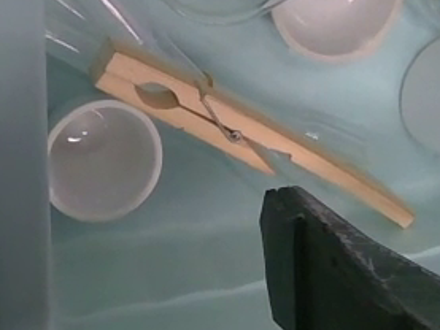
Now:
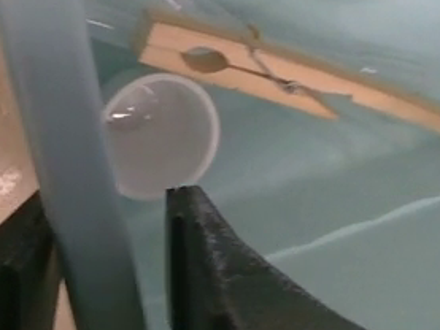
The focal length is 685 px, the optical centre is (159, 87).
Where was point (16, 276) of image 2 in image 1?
on the gripper
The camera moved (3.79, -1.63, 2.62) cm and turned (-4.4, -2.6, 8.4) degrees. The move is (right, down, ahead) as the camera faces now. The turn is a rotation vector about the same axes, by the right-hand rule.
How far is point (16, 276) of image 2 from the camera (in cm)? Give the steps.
Same point in image 1: it moves with the camera, so can't triangulate
Estimated depth ≈ 9.4 cm
